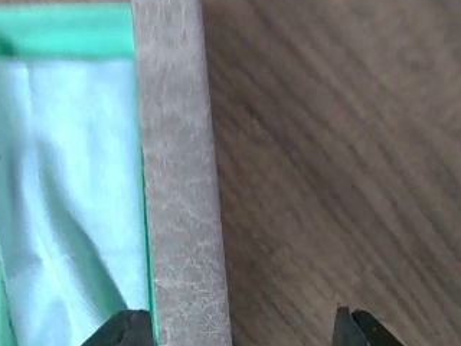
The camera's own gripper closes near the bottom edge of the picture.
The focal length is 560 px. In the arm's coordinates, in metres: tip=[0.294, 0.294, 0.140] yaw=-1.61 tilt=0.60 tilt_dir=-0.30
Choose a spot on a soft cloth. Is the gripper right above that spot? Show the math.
Soft cloth: pixel (49, 127)
Going straight down, the gripper lands at: (214, 309)
Error right in the picture ~ -0.052 m
Error up in the picture ~ 0.055 m
Picture right, in the arm's axes = (cos(yaw), sin(yaw)) = (cos(-1.61), sin(-1.61)) = (-0.039, -0.999)
Picture up, in the arm's axes = (-sin(yaw), cos(yaw)) = (0.999, -0.039)
Move = error right * picture right + error up * picture up = -0.052 * (-0.039, -0.999) + 0.055 * (0.999, -0.039) = (0.057, 0.050) m
New position = tip + move = (0.294, 0.294) + (0.057, 0.050) = (0.351, 0.344) m
Distance to move = sqrt(0.057**2 + 0.050**2) = 0.076 m
Lined up (within 0.02 m)? 0.076 >= 0.02, so no
